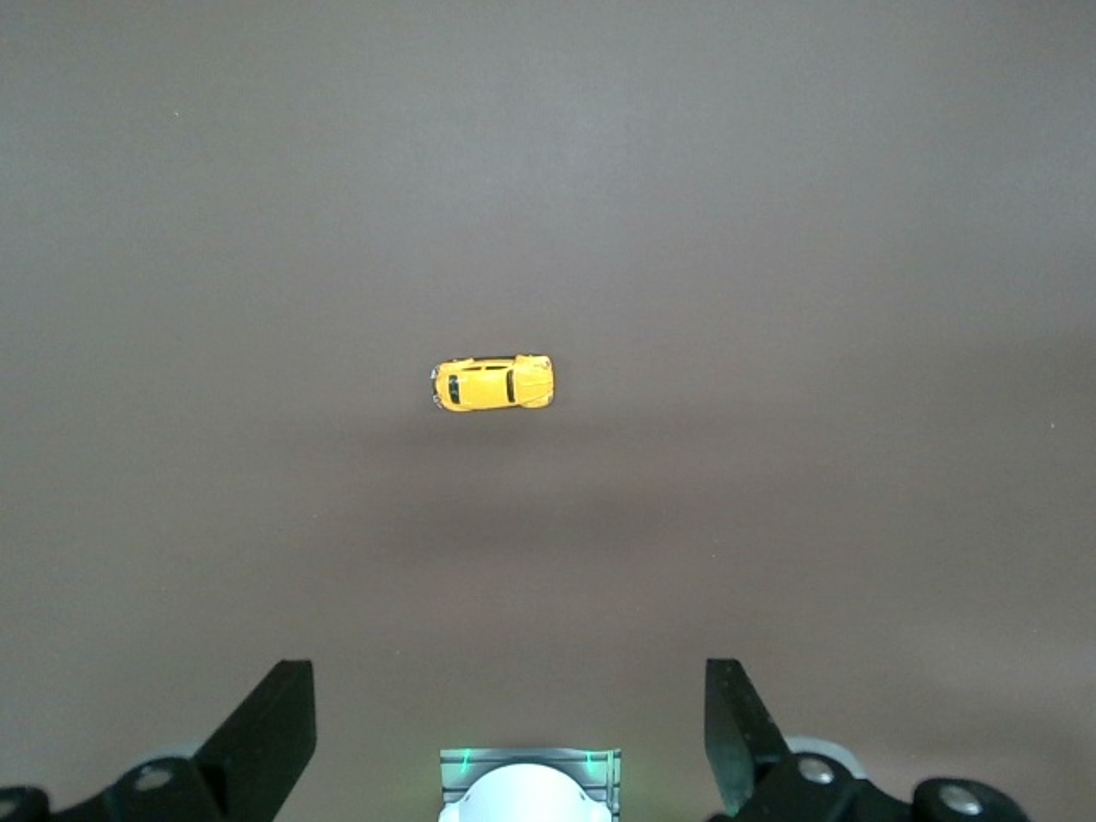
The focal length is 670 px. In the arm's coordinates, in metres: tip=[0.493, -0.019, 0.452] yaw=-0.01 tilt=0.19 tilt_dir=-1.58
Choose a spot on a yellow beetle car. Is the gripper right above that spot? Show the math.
Yellow beetle car: pixel (473, 384)
Spot straight below the gripper: (541, 349)
Offset right in the picture ~ -0.060 m
Offset up in the picture ~ -0.025 m
Picture right, in the arm's axes = (cos(yaw), sin(yaw)) = (cos(-0.01), sin(-0.01)) = (1.000, -0.010)
Picture up, in the arm's axes = (-sin(yaw), cos(yaw)) = (0.010, 1.000)
Move = offset right * picture right + offset up * picture up = -0.060 * (1.000, -0.010) + (-0.025) * (0.010, 1.000) = (-0.060, -0.024) m
Target = tip + move = (0.493, -0.019) + (-0.060, -0.024) = (0.433, -0.043) m
Distance to move = sqrt((-0.060)**2 + (-0.024)**2) = 0.065 m
Lined up (within 0.02 m)? 0.065 >= 0.02, so no
